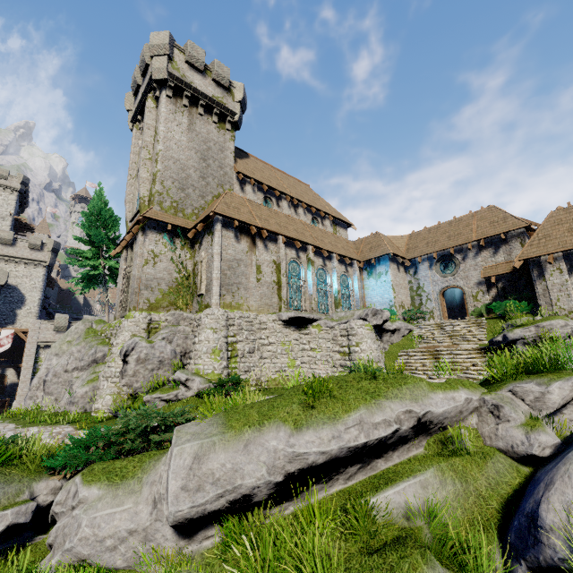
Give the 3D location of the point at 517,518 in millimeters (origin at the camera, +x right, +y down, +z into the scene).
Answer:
(3448, 3475, 4285)

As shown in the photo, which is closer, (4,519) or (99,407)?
(4,519)

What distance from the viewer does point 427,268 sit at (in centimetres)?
2512

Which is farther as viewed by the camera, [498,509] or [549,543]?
[498,509]

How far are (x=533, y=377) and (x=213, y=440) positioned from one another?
24.1 feet

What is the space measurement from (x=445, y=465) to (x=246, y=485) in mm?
3823

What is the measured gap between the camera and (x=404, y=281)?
26.0 meters

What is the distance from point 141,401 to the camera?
12305 millimetres

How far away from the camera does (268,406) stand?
629cm

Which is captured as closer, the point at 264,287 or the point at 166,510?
the point at 166,510

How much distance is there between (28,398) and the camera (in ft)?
59.6

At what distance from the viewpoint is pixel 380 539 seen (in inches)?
179

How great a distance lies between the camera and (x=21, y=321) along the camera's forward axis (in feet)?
129

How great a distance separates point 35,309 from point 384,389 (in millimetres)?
50904

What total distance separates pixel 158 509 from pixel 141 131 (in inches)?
1002

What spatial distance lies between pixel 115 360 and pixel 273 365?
813 centimetres

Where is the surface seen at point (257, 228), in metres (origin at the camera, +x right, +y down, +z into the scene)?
(-1.95, -3.87, 19.19)

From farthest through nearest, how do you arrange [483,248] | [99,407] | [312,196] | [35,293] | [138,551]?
[35,293], [312,196], [483,248], [99,407], [138,551]

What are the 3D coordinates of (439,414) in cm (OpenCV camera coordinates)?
(324, 271, 609)

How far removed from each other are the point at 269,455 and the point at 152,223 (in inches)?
647

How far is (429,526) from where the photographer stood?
4805 millimetres

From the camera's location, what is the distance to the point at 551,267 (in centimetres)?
1677

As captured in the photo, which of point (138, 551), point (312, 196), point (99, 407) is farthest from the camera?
point (312, 196)
